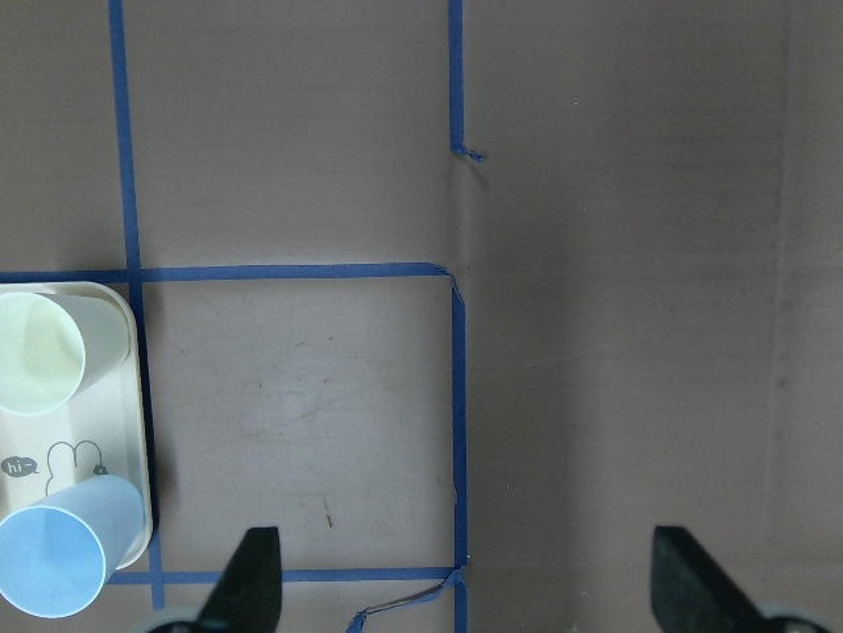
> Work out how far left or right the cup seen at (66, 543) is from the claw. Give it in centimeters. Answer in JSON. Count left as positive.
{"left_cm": 28.1}
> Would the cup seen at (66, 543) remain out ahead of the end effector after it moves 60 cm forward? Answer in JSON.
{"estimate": false}
